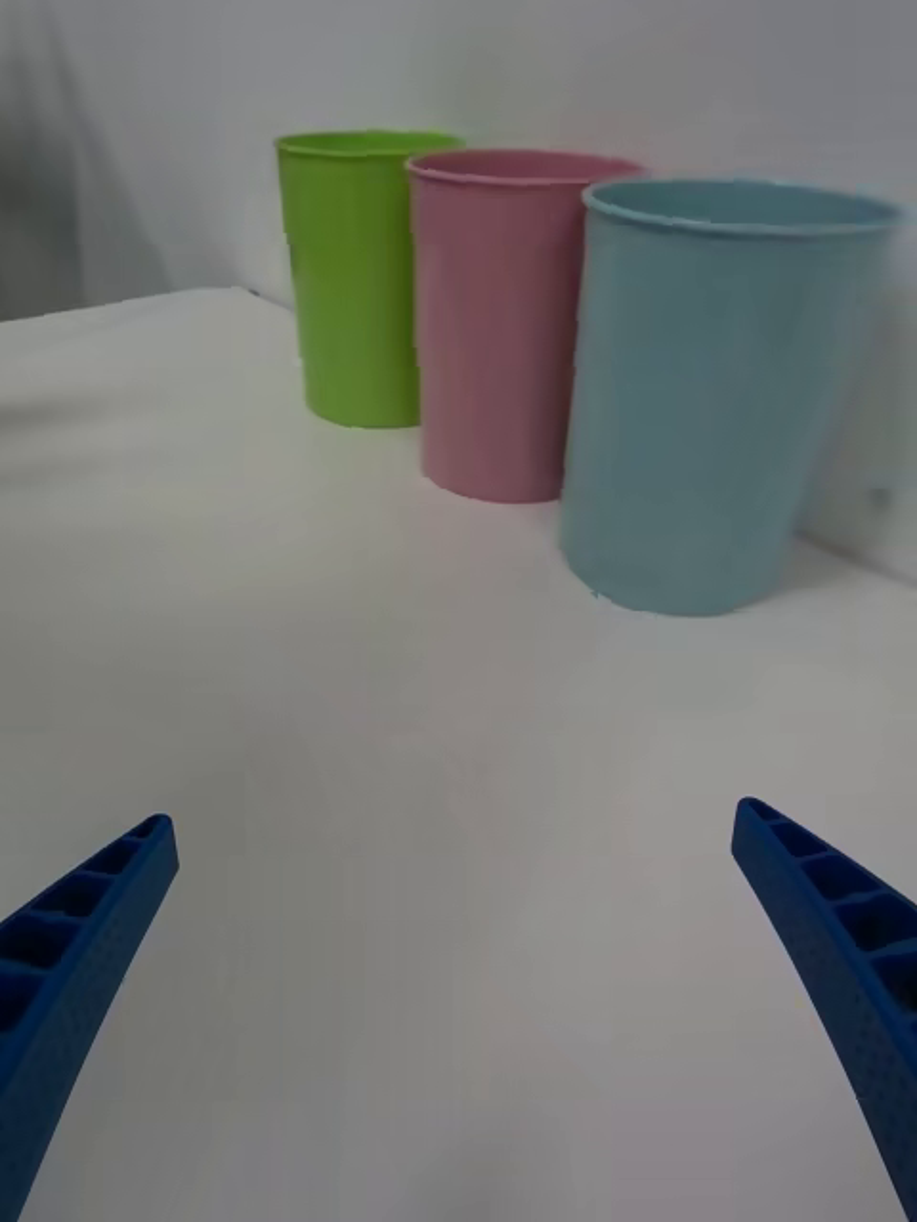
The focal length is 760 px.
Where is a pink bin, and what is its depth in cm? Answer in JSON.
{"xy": [507, 325], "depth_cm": 50.0}
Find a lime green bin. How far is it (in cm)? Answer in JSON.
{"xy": [356, 279], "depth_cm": 61.2}
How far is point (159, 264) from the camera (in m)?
1.283
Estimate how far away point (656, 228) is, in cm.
35.2
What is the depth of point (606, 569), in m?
0.479
